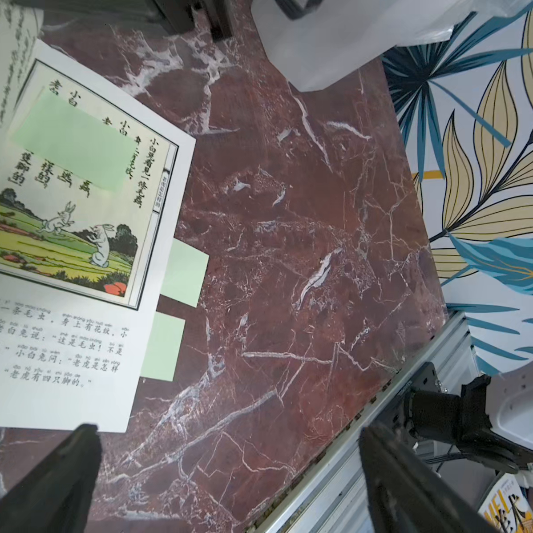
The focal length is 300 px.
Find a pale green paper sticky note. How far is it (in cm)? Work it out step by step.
Location: (68, 138)
Endpoints: (63, 167), (92, 116)
Apparent size = √((92 − 63)² + (167 − 116)²) = 59 px
Real size ≈ 5.0 cm
Depth = focal length × real size / apparent size = 300 × 5.0 / 59 = 25.4 cm
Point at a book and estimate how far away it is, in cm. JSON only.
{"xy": [32, 214], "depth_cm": 22.1}
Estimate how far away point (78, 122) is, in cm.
24.8
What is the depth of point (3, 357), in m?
0.199
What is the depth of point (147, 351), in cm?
25.5
